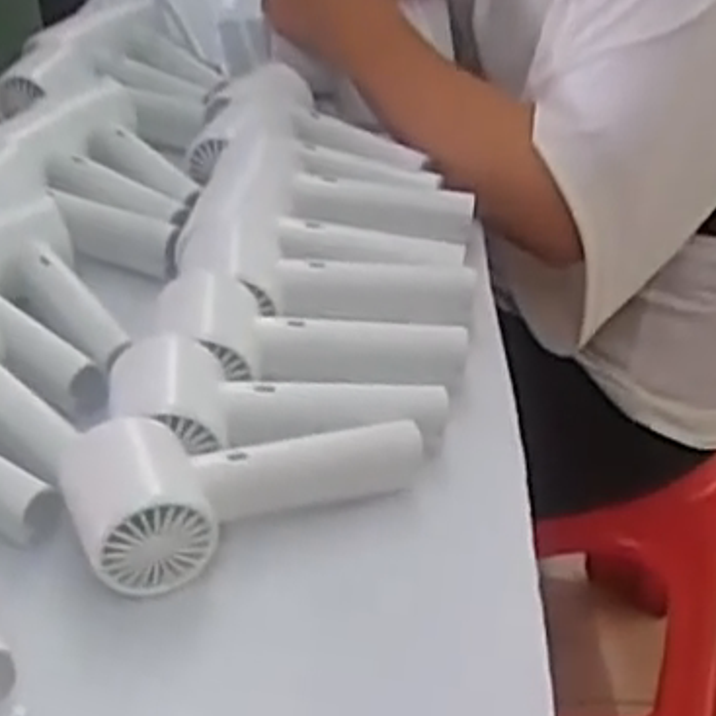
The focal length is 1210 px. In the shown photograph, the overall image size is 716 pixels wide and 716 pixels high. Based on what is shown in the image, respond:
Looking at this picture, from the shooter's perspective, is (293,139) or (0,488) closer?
(0,488)

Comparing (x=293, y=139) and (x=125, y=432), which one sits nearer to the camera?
(x=125, y=432)

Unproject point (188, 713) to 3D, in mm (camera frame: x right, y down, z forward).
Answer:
(-66, 140, 463)

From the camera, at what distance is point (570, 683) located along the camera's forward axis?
1511mm

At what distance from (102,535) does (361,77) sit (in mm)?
413

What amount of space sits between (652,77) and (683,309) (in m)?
0.202

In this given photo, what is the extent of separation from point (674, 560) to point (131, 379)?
0.692 m

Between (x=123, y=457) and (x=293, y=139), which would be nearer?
(x=123, y=457)

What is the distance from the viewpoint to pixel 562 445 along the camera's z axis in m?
0.950

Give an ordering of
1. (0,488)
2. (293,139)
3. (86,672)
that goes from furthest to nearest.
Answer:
1. (293,139)
2. (0,488)
3. (86,672)

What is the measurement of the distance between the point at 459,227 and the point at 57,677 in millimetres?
370

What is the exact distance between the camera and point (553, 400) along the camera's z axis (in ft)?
2.961

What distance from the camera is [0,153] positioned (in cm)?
72.3

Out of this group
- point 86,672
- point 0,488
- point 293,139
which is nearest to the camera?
point 86,672

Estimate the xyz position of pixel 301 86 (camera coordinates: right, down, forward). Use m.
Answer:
(-0.037, -0.170, 0.786)

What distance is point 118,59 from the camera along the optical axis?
0.842m

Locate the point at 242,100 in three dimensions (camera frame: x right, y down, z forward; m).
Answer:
(-0.072, -0.158, 0.764)

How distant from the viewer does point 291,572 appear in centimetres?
51.9

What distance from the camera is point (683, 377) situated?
0.945 metres

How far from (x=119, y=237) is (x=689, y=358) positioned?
0.461 metres

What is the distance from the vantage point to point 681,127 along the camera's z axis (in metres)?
0.814

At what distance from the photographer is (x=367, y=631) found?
50.5 centimetres

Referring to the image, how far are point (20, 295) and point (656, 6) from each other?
40.4cm
